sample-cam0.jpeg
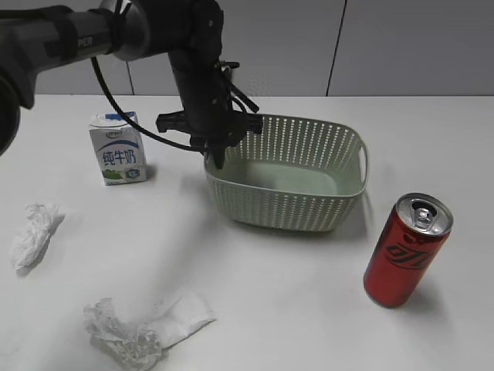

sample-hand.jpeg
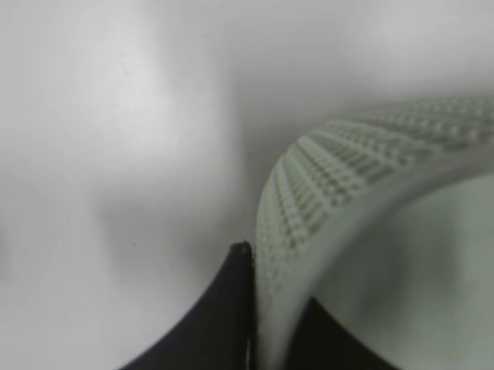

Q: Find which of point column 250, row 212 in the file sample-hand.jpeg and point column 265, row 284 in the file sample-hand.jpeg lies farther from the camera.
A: point column 250, row 212 in the file sample-hand.jpeg
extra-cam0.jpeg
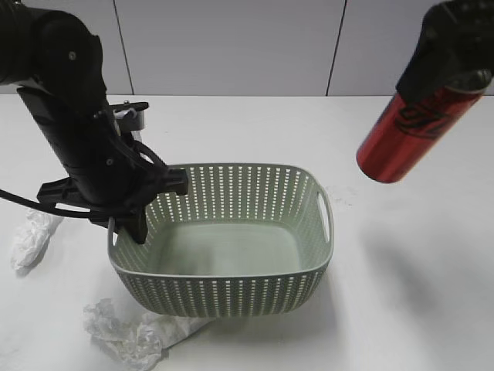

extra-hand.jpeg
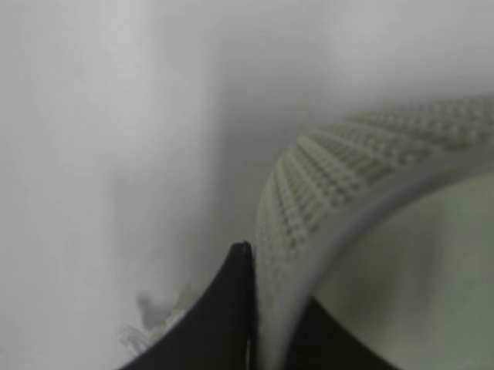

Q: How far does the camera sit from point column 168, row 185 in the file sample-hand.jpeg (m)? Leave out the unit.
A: 0.162
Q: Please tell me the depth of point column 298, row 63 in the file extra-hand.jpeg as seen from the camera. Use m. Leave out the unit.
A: 0.170
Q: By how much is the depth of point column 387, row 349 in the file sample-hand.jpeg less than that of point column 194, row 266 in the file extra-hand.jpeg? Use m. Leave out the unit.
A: 0.029
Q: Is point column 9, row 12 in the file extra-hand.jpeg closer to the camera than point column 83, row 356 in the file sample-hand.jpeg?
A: Yes
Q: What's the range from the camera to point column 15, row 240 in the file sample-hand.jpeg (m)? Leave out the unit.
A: 0.163
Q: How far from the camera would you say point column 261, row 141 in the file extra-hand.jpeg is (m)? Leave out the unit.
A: 0.181
